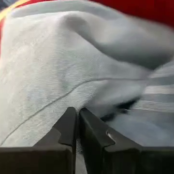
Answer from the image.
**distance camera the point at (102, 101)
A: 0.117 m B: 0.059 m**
A

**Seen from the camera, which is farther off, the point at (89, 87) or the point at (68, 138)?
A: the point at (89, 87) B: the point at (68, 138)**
A

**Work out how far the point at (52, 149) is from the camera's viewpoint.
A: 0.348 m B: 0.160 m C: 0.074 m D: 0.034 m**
D

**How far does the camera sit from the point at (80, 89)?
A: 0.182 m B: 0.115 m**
B

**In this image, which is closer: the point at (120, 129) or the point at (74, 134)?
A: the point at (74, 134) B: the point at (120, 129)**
A

